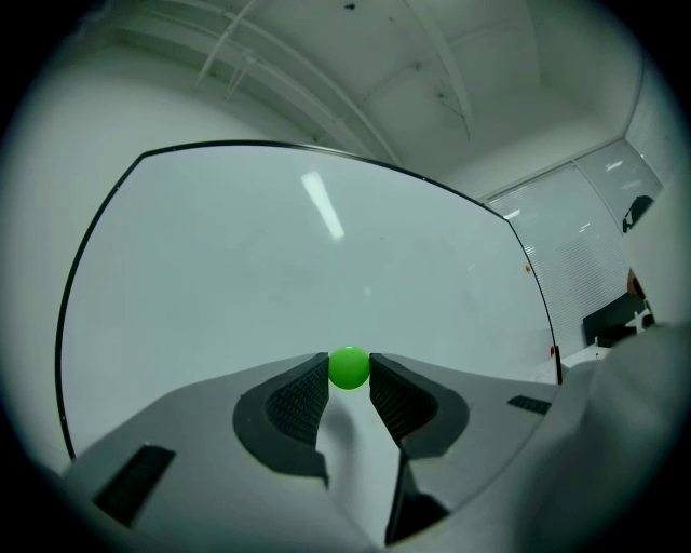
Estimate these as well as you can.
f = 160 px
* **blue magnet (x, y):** Not in this picture
